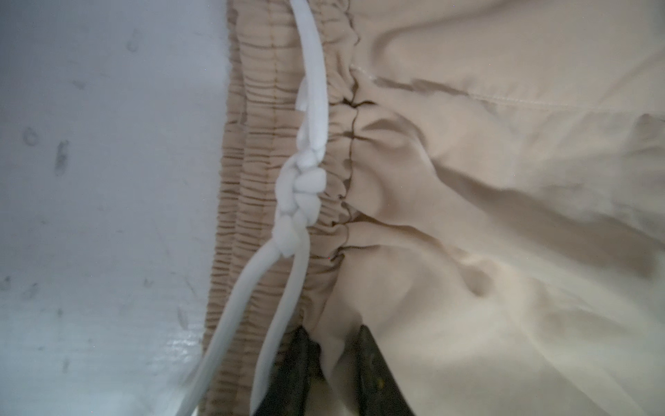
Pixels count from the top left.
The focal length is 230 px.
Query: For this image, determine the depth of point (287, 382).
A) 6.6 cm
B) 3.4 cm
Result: A
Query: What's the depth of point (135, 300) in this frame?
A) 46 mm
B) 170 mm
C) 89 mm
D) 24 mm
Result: C
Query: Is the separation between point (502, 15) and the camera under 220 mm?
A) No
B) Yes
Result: B
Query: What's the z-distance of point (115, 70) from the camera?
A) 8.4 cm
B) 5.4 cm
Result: A
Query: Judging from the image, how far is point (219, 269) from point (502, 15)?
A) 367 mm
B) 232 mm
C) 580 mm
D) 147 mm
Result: D
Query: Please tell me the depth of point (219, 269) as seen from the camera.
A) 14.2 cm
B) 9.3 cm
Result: B
